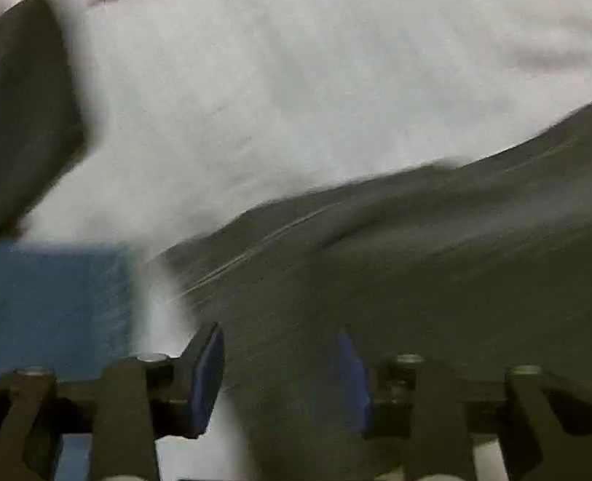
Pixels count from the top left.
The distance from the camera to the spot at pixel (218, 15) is 30.9cm.
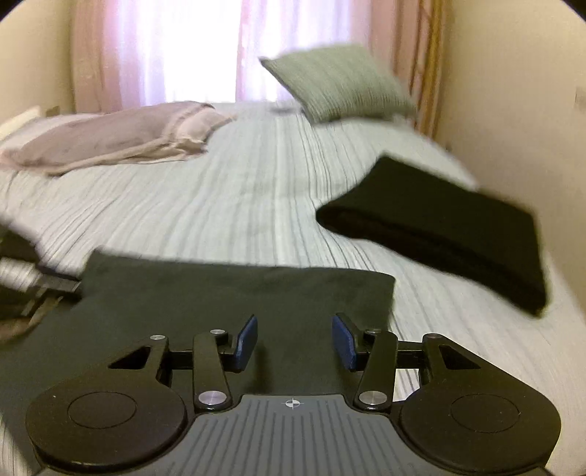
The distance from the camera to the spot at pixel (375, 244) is 29.1cm.
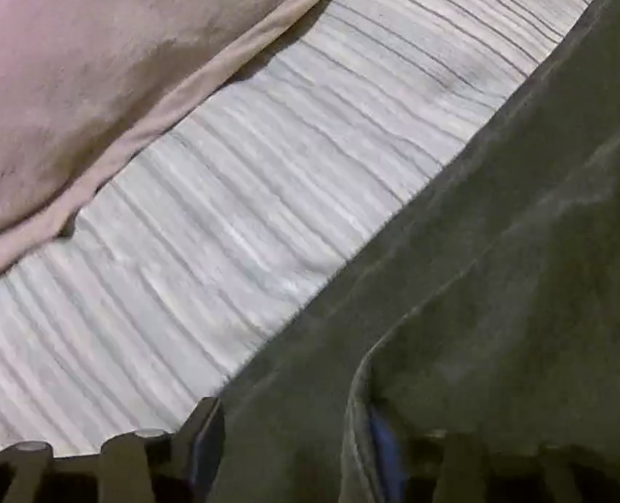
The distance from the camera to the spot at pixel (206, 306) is 28.1cm.
